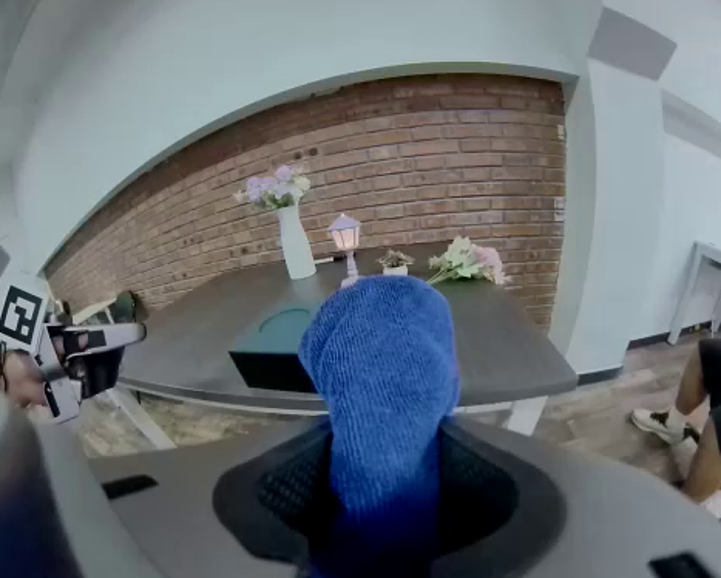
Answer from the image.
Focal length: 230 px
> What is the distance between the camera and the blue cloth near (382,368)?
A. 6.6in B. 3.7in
B. 3.7in
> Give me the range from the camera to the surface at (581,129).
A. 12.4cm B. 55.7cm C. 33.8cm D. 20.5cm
B. 55.7cm
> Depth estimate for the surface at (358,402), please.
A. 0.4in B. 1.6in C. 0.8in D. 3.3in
D. 3.3in
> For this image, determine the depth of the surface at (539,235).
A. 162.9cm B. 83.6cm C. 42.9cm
B. 83.6cm
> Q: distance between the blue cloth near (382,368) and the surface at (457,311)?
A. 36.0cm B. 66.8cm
A. 36.0cm
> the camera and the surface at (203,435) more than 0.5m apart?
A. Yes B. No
A. Yes
